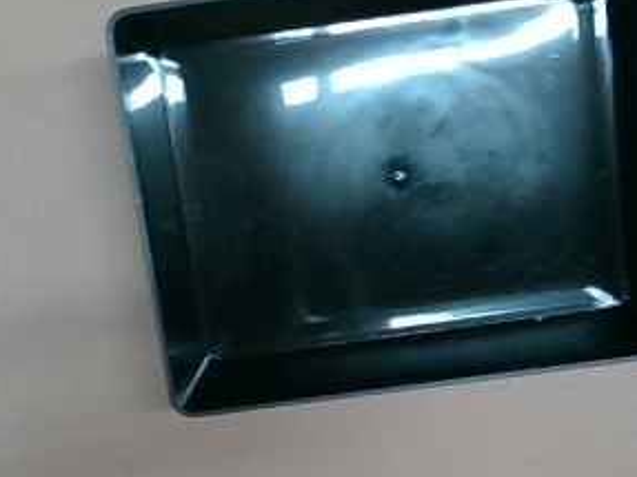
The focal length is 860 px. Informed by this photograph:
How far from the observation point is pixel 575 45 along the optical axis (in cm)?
59.0

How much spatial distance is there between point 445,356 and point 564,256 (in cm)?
11.6

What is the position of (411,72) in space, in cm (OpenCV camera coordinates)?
(6.3, -11.2, 59.3)

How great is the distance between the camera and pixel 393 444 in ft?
2.033

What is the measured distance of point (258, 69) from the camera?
1.949ft

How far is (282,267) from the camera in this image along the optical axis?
608 mm

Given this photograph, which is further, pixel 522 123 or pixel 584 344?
pixel 522 123

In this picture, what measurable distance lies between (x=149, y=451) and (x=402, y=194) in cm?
26.3

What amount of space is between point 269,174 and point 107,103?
0.121 metres

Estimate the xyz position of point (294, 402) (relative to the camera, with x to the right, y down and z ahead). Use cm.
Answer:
(-1.5, 10.3, 52.9)

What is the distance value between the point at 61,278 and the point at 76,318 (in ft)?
0.100

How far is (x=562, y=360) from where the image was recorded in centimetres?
53.3

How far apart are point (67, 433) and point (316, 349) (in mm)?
195

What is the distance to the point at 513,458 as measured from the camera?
61.8cm

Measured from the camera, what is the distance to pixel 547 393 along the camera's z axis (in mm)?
613

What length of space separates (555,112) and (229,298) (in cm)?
26.0

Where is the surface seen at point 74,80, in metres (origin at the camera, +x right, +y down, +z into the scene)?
(-0.167, -0.107, 0.597)

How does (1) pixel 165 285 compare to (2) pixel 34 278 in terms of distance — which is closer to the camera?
(1) pixel 165 285

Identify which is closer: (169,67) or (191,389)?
(191,389)

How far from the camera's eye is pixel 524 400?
24.19 inches

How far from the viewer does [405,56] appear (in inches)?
23.30
